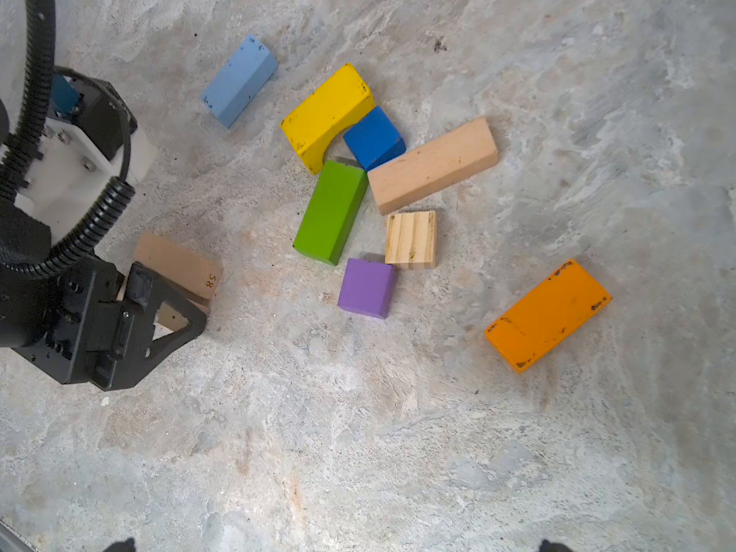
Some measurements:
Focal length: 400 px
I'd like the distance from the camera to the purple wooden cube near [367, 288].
The depth is 25.1 centimetres.
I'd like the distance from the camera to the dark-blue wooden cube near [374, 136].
The depth is 26.2 centimetres.
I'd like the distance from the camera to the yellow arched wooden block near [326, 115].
The depth is 26.2 centimetres.
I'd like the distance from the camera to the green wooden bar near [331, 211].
The depth is 26.6 centimetres.
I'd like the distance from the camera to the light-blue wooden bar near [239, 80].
The depth is 30.8 centimetres.
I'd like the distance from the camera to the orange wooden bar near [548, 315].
The depth is 21.5 centimetres.
